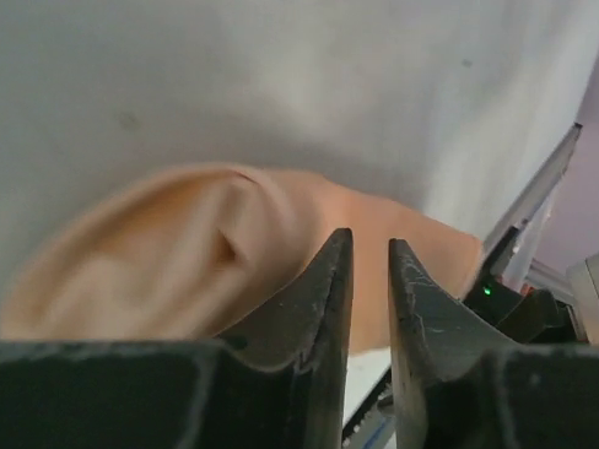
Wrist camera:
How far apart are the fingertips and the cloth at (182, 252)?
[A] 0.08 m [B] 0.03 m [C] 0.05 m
[C] 0.05 m

